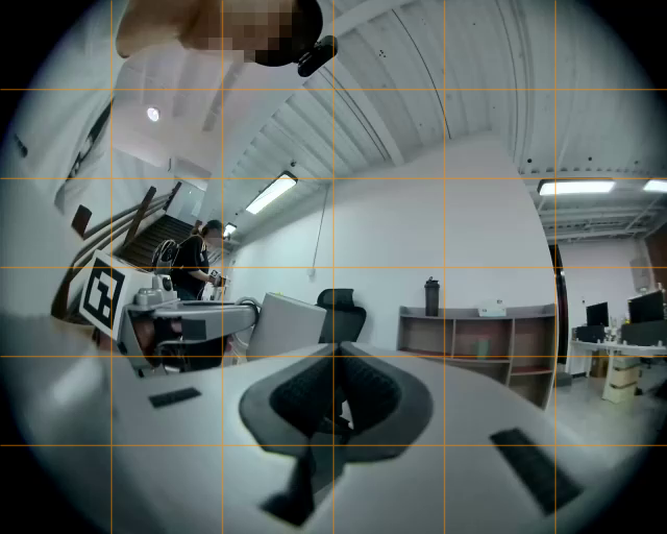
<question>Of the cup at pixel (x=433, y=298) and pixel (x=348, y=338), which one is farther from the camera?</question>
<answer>pixel (x=348, y=338)</answer>
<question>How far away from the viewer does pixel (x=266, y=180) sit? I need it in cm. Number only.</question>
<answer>214</answer>
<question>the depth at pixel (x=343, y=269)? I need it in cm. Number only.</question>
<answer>144</answer>
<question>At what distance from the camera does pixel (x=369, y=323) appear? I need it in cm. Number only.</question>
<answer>111</answer>
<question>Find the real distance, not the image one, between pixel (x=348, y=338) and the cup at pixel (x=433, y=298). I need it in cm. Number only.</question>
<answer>62</answer>
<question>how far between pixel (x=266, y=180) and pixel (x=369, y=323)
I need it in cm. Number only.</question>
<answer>241</answer>
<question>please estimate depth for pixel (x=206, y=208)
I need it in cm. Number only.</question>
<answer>253</answer>
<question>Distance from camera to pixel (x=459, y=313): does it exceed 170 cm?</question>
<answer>Nope</answer>
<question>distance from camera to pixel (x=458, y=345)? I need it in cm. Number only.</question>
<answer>70</answer>
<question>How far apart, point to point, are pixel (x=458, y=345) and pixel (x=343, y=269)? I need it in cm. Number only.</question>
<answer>105</answer>
